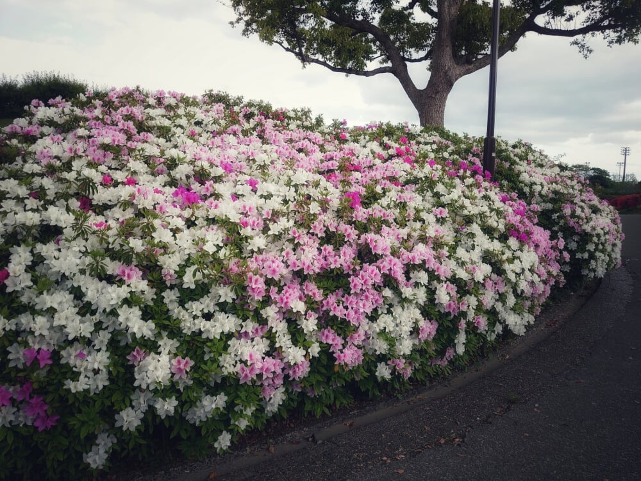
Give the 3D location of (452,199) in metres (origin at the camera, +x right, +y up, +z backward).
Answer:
(1.64, 0.51, -5.34)

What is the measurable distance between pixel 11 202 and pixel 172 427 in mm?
2134

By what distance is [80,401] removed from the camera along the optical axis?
2.80 metres

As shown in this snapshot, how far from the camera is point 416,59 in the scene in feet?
55.3

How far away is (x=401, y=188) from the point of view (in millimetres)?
5281

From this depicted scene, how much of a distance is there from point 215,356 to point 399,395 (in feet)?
6.23

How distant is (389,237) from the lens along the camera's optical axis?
4.16 m

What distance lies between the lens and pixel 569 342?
17.7 ft

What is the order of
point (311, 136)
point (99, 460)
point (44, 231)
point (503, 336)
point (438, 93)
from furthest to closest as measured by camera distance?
1. point (438, 93)
2. point (311, 136)
3. point (503, 336)
4. point (44, 231)
5. point (99, 460)

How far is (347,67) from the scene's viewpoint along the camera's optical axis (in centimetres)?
1677

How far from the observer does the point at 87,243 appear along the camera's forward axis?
317 cm

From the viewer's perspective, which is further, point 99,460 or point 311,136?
point 311,136

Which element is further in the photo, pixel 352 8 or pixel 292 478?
pixel 352 8

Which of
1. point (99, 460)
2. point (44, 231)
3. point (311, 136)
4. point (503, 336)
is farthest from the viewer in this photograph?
point (311, 136)

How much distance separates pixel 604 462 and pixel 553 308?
407 cm

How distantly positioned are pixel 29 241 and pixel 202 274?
1.30 metres

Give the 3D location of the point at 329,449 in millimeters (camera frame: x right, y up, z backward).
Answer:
(71, -1601, -3311)

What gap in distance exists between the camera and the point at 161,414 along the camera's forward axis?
9.39 feet

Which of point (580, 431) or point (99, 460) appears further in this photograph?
point (580, 431)

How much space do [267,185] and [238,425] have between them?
222 centimetres

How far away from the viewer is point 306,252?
3.61 meters

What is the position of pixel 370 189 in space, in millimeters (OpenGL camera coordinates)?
(567, 574, -4859)

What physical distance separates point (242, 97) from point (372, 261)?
5.55 metres
